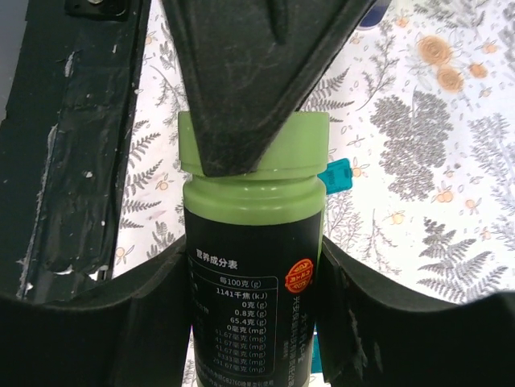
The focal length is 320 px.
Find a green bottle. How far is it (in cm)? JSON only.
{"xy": [253, 223], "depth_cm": 8.9}
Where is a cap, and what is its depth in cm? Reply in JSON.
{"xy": [295, 155], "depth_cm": 8.7}
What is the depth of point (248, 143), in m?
0.076
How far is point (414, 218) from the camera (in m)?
0.311
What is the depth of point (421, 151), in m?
0.331
